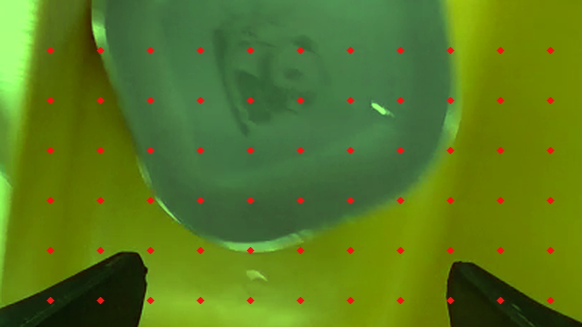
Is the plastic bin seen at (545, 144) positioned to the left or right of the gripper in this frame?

right

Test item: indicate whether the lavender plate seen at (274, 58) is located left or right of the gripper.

left

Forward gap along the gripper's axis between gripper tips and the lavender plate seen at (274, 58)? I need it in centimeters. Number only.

13.3

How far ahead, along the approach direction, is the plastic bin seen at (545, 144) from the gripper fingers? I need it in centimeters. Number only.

9.7

